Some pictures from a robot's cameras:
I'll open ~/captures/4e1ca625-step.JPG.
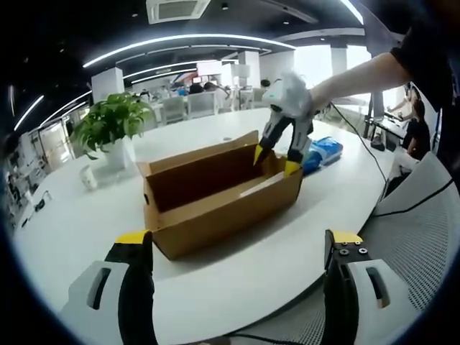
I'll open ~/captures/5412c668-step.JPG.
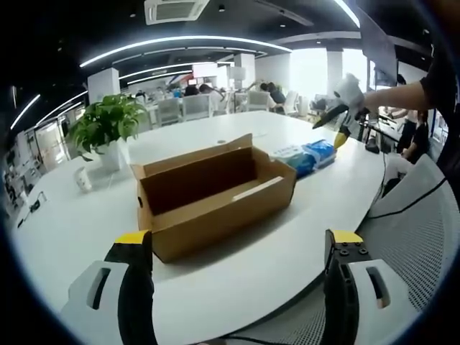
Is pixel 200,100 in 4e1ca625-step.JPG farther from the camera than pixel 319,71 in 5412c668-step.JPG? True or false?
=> false
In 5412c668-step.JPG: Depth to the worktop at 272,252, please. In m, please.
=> 0.229m
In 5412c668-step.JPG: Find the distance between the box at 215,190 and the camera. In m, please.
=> 0.375m
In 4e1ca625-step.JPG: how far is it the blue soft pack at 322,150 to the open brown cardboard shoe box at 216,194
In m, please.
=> 0.338m
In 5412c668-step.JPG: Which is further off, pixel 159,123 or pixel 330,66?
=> pixel 330,66
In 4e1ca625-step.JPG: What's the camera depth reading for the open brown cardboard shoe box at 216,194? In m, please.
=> 0.361m
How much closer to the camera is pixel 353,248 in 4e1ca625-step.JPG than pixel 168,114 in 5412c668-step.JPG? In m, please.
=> 2.780m
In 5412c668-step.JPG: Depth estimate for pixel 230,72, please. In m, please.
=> 3.513m
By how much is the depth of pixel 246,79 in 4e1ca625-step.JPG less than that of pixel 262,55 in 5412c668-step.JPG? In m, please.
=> 1.759m
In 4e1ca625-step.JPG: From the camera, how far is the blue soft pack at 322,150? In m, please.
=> 0.414m
